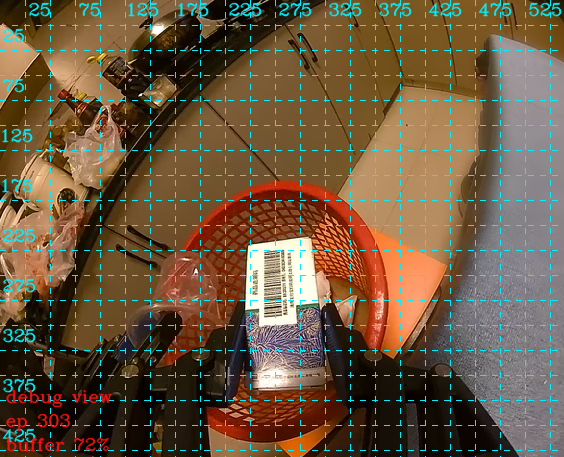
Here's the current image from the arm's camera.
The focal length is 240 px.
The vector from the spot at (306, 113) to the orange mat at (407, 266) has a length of 67.4 centimeters.
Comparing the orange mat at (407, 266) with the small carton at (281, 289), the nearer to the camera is the small carton.
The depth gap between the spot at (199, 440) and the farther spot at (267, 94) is 60.0 centimeters.
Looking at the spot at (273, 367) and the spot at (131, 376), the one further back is the spot at (273, 367).
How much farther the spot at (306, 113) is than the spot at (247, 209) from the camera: 54.0 centimeters.
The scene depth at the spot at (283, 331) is 9.8 centimeters.
